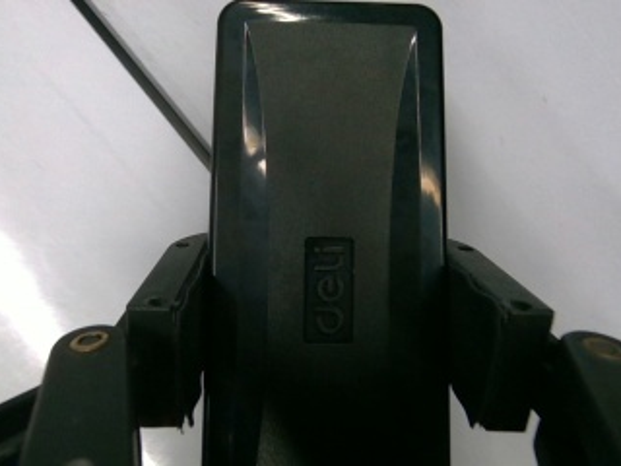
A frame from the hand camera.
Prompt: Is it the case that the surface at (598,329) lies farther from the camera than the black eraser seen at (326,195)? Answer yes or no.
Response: yes

